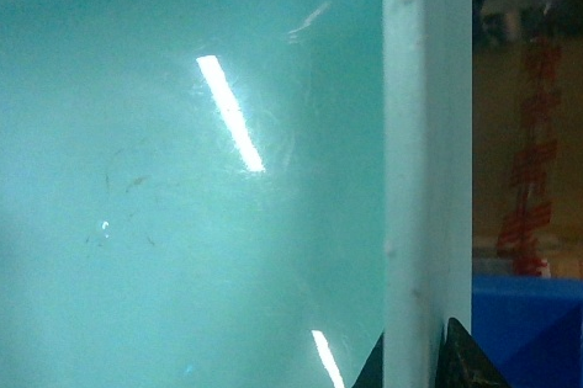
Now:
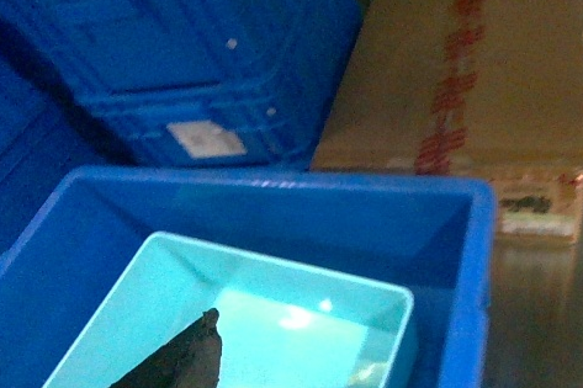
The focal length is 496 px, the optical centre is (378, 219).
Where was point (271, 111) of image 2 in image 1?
hidden
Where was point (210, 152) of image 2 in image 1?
hidden
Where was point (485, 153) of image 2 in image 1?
[574, 229]
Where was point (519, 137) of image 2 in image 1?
out of view
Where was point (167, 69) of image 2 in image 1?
hidden
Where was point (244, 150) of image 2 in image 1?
hidden
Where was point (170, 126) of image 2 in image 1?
hidden
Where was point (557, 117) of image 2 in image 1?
out of view
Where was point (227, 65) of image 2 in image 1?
hidden
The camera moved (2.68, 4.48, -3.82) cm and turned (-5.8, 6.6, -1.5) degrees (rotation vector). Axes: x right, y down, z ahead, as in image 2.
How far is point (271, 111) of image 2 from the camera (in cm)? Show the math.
In image 1: hidden, so can't triangulate
Depth by eye ≈ 66.3 cm
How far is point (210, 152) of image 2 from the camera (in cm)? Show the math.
In image 1: hidden, so can't triangulate
Depth by eye ≈ 75.6 cm
